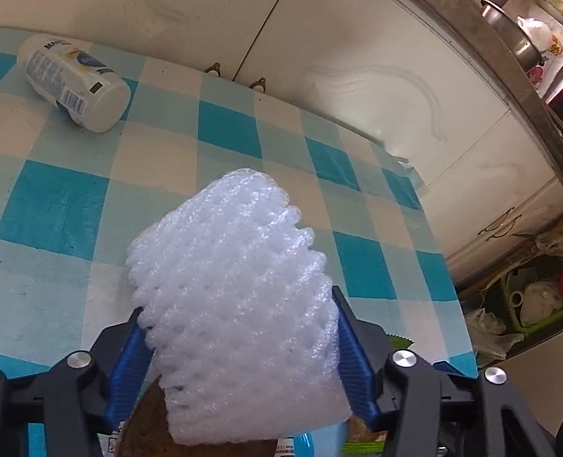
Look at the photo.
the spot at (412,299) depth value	0.27 metres
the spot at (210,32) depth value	0.27 metres
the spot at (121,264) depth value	0.15 metres
